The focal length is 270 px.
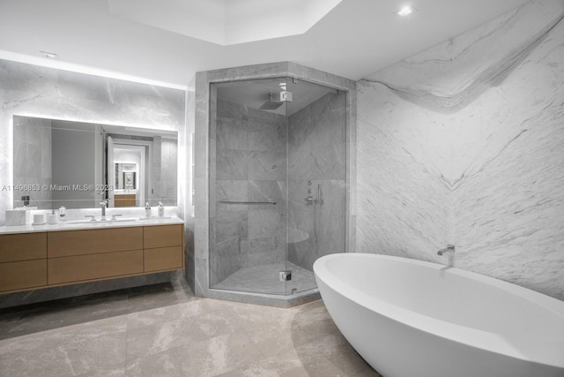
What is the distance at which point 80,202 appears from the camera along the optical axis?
2834mm

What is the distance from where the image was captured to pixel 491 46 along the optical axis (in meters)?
1.85

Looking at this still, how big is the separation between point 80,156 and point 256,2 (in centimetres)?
236

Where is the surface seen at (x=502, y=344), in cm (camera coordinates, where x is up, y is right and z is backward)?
(-61, 87, -104)

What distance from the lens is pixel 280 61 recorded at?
2.58m

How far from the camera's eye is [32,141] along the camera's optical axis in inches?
104

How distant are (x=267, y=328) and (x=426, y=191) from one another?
1.77 metres

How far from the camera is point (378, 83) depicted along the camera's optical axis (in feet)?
8.96

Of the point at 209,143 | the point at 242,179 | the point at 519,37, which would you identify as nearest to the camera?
the point at 519,37

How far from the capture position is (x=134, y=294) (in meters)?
2.88

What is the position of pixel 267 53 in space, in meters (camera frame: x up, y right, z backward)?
(1.23, -0.13, -2.42)

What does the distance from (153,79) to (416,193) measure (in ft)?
9.99

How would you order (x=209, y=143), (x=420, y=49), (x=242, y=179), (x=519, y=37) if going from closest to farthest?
(x=519, y=37) < (x=420, y=49) < (x=209, y=143) < (x=242, y=179)

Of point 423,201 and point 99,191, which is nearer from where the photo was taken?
point 423,201

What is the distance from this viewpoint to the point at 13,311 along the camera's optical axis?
246cm

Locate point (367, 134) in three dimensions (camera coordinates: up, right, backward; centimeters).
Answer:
(58, 92, -287)

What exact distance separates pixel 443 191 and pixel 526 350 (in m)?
1.38

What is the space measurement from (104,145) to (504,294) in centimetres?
374

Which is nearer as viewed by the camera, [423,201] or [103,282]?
[423,201]

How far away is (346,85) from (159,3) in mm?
1917

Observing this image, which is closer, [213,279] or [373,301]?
[373,301]

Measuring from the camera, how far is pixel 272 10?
7.05 ft

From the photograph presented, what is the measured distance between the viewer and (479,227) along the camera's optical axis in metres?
1.94
